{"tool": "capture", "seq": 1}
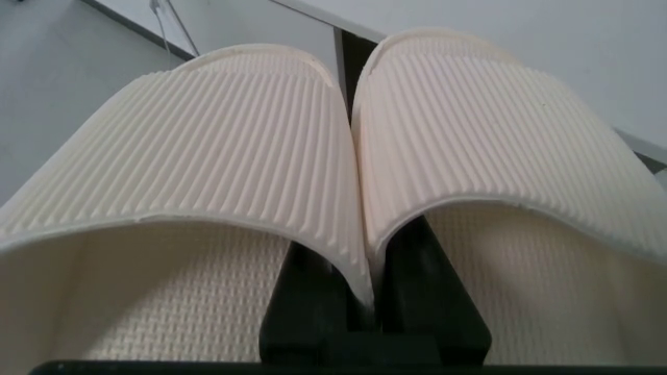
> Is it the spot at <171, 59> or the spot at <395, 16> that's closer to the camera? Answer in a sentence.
Checking the spot at <171, 59> against the spot at <395, 16>, the one with less depth is the spot at <395, 16>.
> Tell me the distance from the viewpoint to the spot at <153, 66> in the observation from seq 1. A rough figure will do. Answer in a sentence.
The range from the camera to the spot at <153, 66> in the observation from seq 1 is 1286 mm.
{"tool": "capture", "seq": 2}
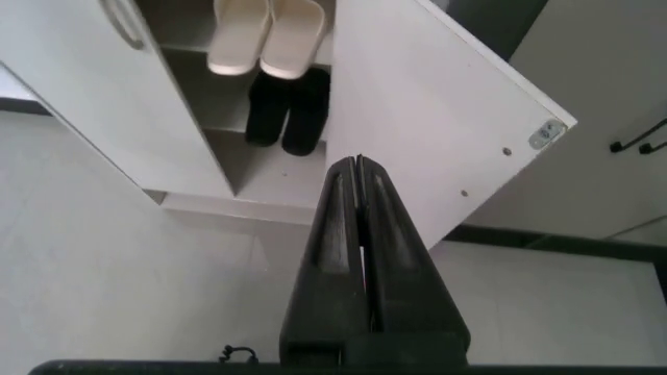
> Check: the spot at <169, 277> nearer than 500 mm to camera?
no
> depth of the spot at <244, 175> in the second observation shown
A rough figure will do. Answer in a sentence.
The camera depth at the spot at <244, 175> in the second observation shown is 946 mm.
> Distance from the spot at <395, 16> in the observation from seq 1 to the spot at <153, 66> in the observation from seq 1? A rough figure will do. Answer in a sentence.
The actual distance between the spot at <153, 66> in the observation from seq 1 and the spot at <395, 16> in the observation from seq 1 is close to 1251 mm.
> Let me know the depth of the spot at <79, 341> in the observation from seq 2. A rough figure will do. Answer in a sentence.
The distance between the lens and the spot at <79, 341> in the observation from seq 2 is 862 mm.
